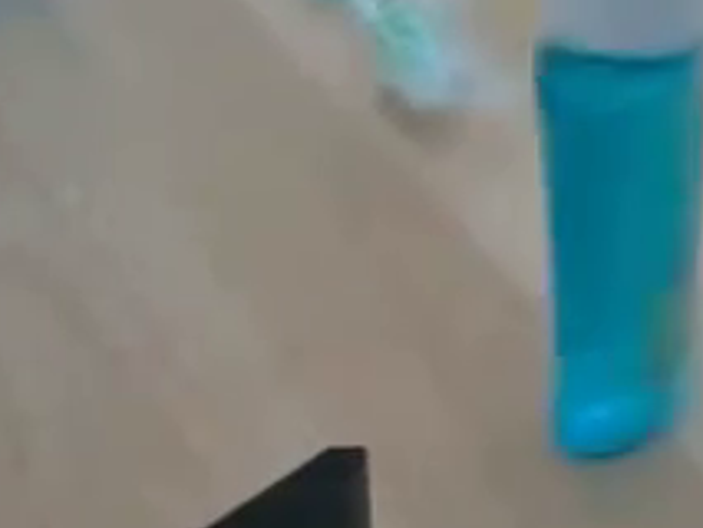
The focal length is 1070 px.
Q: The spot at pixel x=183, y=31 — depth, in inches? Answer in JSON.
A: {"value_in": 11.7}
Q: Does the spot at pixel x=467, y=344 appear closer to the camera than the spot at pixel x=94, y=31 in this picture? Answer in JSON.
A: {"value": true}
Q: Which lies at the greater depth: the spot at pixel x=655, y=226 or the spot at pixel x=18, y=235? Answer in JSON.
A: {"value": "spot at pixel x=18, y=235"}
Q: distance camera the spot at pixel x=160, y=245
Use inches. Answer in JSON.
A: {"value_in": 9.0}
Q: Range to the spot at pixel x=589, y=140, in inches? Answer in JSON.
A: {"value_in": 5.2}
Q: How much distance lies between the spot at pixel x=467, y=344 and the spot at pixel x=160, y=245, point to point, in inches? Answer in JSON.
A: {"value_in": 2.8}
